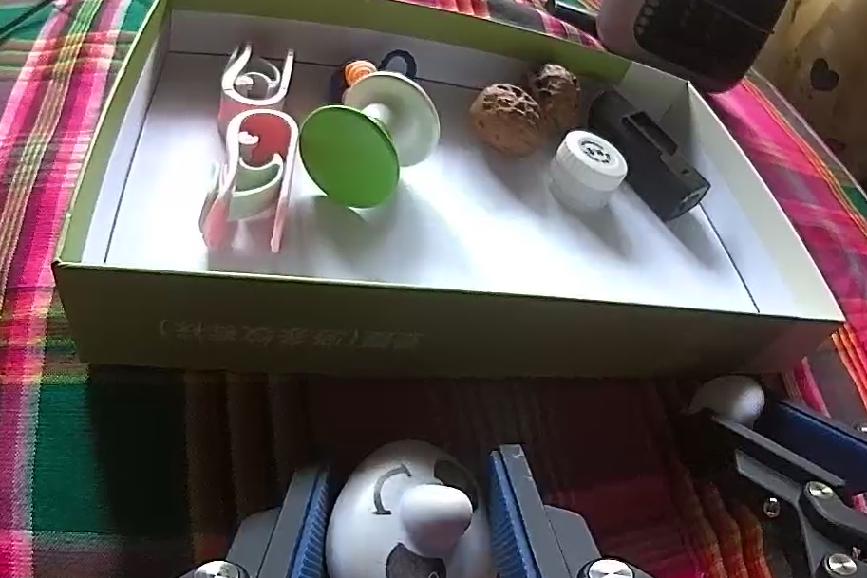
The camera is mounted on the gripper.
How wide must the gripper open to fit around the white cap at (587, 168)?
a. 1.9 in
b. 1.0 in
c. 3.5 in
b
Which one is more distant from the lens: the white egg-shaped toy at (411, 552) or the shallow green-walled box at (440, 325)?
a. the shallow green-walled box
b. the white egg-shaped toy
a
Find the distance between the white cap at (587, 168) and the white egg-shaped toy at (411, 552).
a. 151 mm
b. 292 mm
a
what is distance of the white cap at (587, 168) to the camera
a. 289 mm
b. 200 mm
b
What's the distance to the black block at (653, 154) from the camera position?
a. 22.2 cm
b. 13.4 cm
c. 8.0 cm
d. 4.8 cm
a
